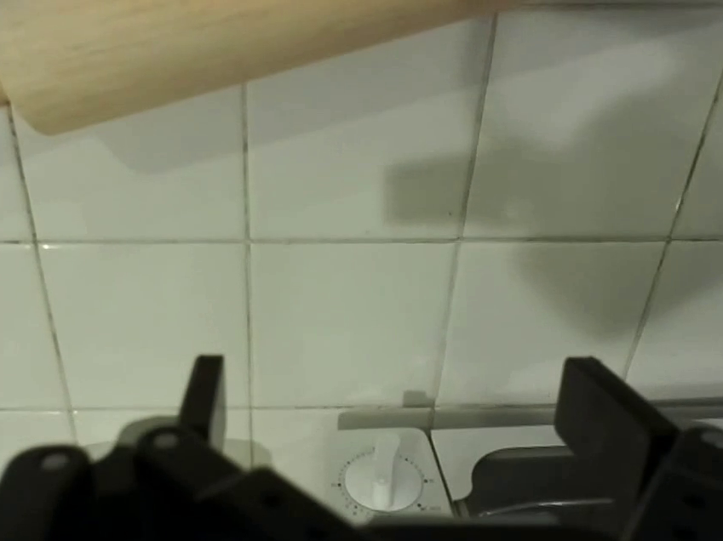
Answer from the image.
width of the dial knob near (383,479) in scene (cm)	3.8
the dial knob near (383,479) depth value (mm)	309
